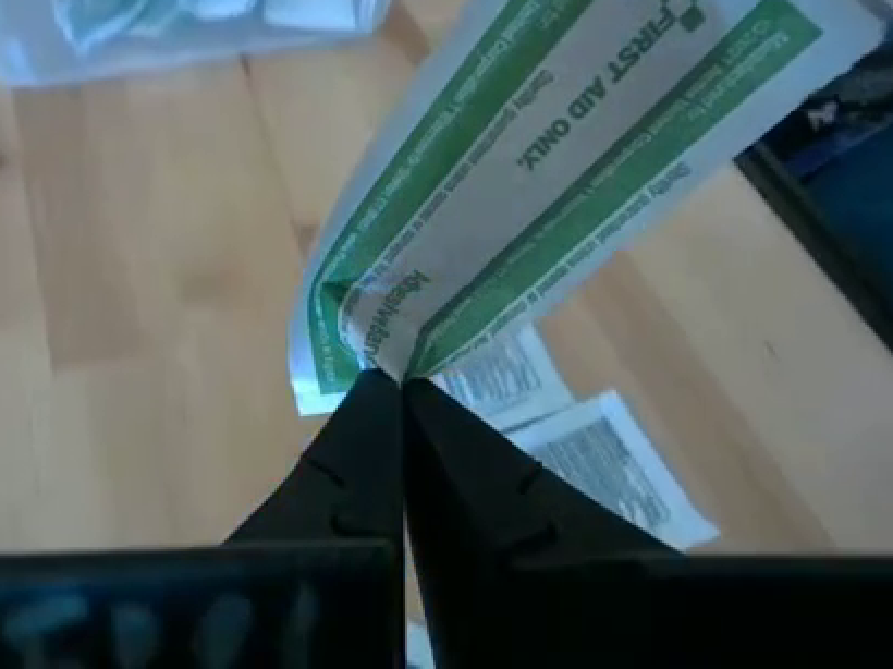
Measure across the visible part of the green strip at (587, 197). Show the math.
True span ~ 6.5 cm
Edge pixels: (416, 350), (797, 12)
Span in the image = sqrt((797 - 416)**2 + (350 - 12)**2) = 509 px
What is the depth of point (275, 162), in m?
0.272
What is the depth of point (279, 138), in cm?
27.9
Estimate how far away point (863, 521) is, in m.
0.211
